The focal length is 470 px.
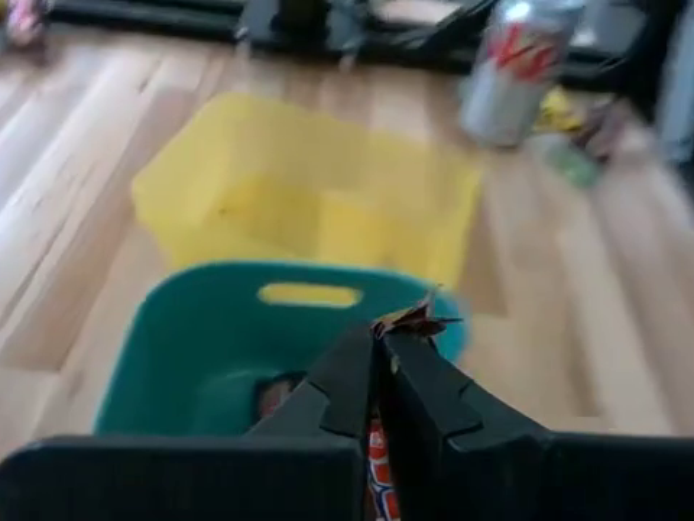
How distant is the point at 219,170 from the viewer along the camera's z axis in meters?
0.346

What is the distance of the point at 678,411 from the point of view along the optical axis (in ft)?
0.933

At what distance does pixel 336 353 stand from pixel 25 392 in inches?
9.39

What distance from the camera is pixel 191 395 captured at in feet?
0.783

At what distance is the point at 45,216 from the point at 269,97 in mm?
222

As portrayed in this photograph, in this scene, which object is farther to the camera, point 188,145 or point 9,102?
point 9,102

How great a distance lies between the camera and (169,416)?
21.9 cm

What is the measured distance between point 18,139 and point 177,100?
13.2cm

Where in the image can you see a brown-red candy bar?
(375,452)

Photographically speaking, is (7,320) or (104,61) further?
(104,61)

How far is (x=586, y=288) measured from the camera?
0.338m

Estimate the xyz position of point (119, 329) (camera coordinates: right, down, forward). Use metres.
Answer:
(-0.136, 0.041, 0.274)

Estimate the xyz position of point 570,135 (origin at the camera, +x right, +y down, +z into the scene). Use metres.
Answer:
(0.214, -0.120, 0.455)

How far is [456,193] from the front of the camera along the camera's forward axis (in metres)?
0.318

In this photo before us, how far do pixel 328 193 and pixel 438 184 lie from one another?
87mm

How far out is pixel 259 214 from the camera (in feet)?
1.129

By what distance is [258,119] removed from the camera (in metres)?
0.327

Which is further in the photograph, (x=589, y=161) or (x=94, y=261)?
(x=589, y=161)
